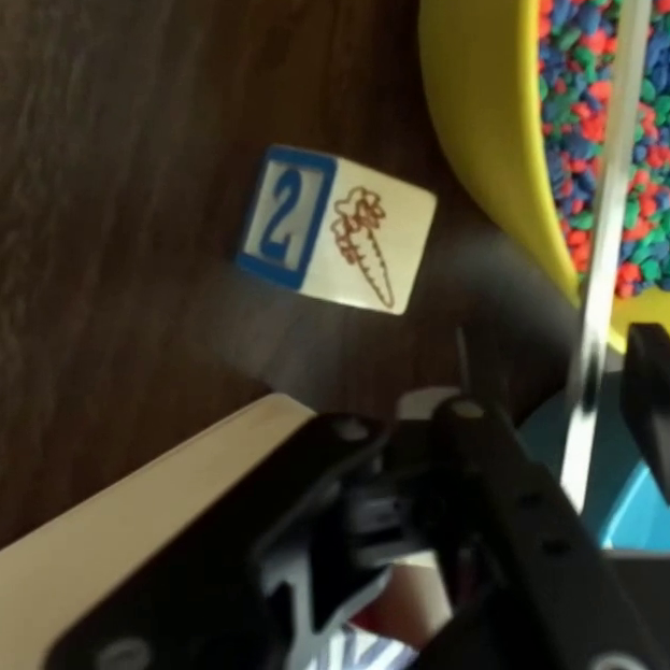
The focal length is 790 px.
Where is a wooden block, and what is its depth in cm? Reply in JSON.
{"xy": [337, 227], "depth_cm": 16.7}
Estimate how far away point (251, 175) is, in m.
0.184
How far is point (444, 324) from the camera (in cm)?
23.8
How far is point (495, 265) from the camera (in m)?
0.246
